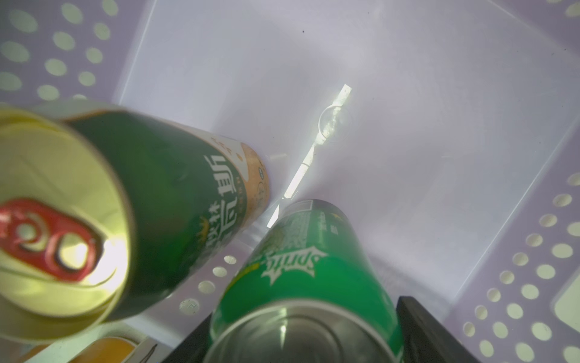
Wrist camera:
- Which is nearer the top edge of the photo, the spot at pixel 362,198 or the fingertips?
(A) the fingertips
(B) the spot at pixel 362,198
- B
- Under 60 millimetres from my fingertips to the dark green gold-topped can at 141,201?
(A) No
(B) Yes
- A
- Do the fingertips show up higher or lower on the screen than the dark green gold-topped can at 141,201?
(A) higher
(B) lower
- B
